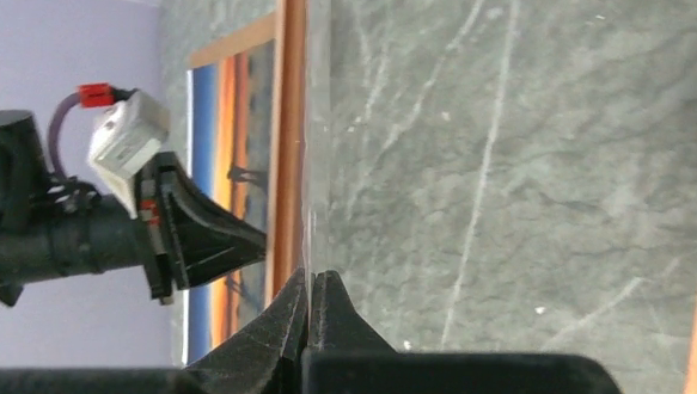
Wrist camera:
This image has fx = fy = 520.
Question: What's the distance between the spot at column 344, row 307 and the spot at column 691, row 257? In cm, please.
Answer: 13.1

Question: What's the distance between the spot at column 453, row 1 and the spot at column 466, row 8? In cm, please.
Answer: 1.1

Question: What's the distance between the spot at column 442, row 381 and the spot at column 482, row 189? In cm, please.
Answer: 22.7

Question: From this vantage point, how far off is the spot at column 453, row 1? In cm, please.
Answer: 26.9

